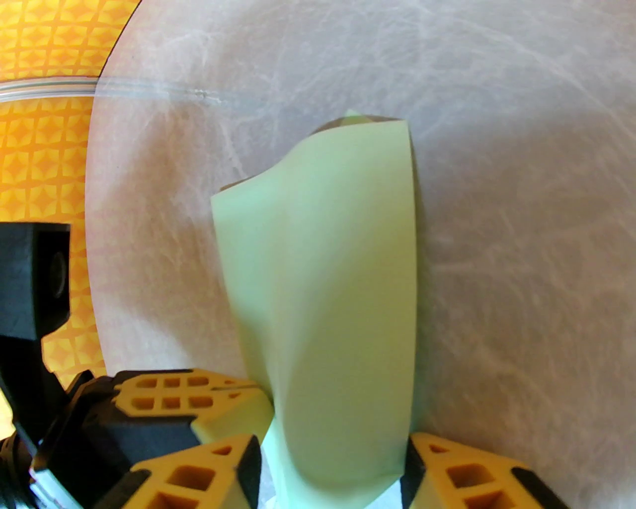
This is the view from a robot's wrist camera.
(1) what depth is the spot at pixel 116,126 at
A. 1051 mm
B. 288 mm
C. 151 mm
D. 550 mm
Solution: B.
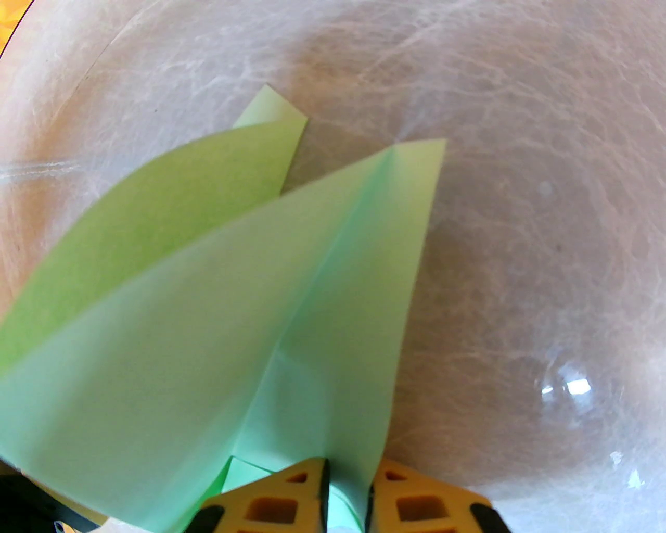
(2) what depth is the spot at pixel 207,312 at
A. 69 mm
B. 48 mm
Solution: A.
